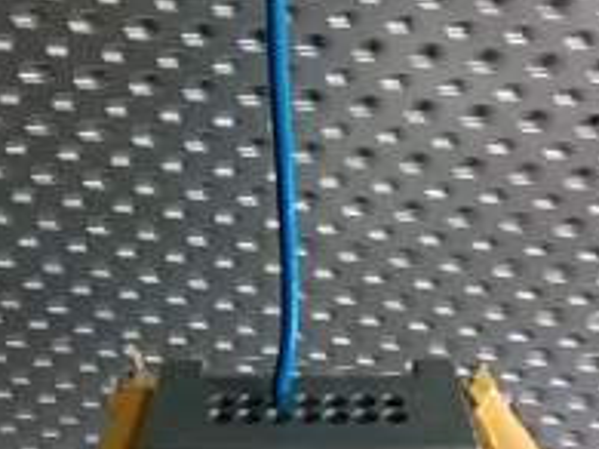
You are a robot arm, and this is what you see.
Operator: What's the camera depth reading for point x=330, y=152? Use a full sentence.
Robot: The distance from the camera to point x=330, y=152 is 346 mm.
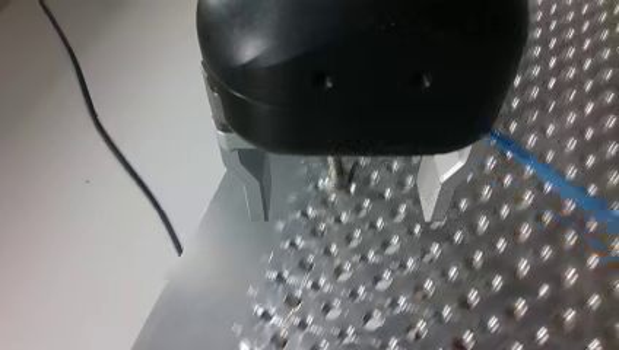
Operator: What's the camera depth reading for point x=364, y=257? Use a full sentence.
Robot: The distance from the camera to point x=364, y=257 is 229 mm.
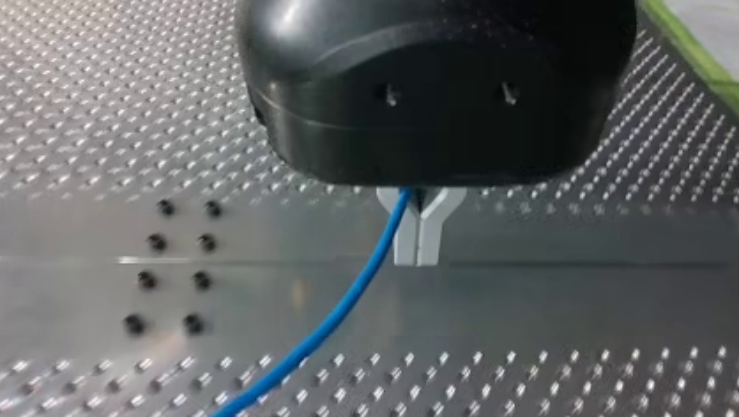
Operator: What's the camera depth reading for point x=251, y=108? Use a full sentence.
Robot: The distance from the camera to point x=251, y=108 is 453 mm.
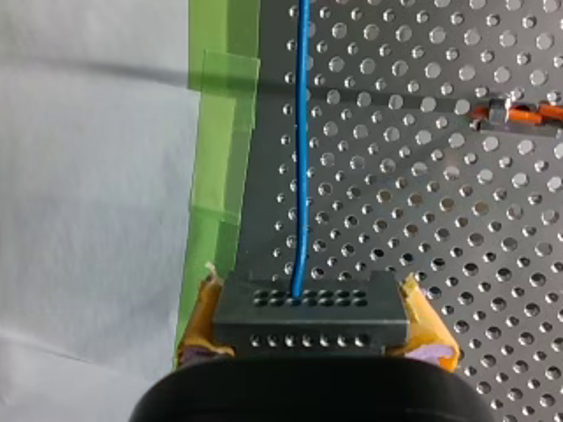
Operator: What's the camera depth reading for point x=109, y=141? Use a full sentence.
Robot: The distance from the camera to point x=109, y=141 is 405 mm.
